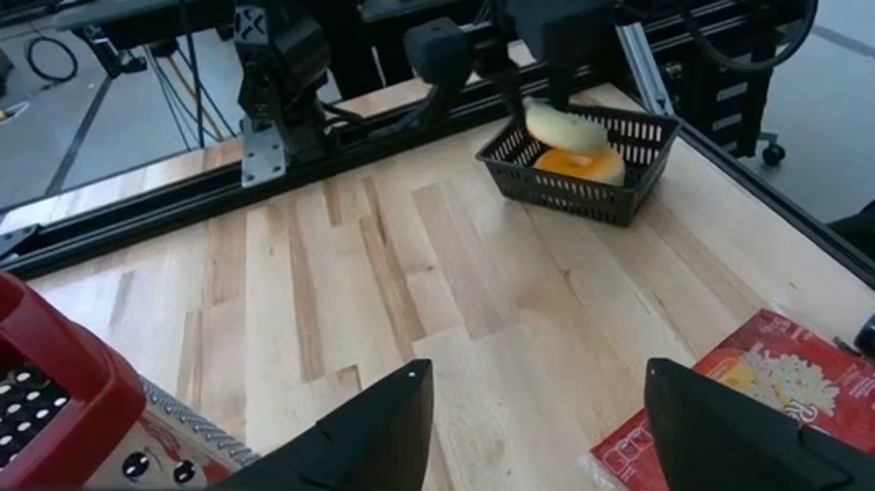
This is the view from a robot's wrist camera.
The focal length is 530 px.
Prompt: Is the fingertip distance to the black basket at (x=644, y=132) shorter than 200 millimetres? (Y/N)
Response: N

